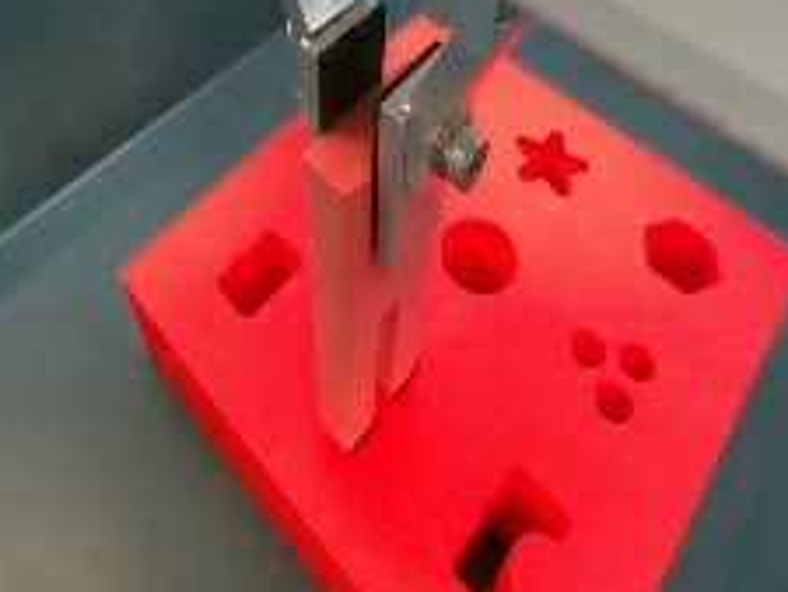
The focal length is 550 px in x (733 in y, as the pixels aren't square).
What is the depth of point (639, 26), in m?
0.06
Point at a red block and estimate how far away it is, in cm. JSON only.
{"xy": [597, 324], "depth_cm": 23.6}
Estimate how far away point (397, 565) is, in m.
0.19
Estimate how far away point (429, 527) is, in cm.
19.7
